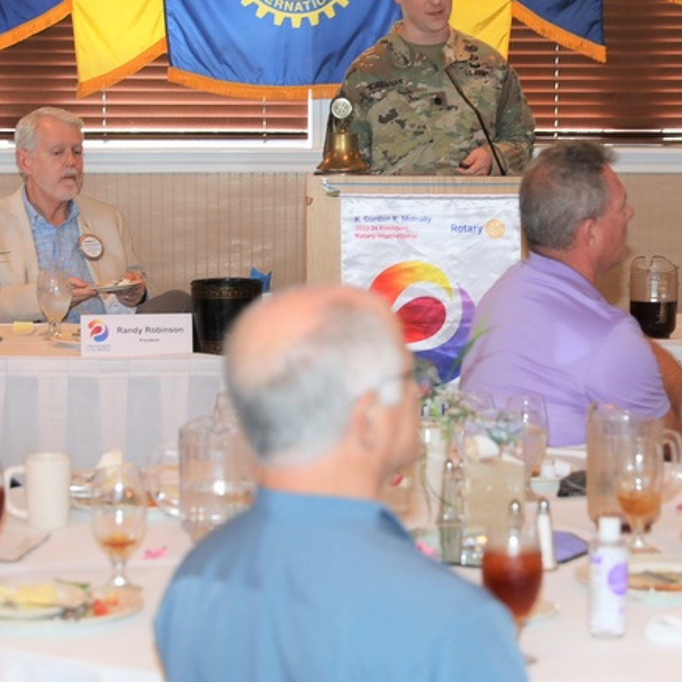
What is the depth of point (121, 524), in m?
2.07
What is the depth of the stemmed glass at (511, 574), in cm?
179.6
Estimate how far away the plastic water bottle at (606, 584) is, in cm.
187.6
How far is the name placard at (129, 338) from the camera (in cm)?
417.2
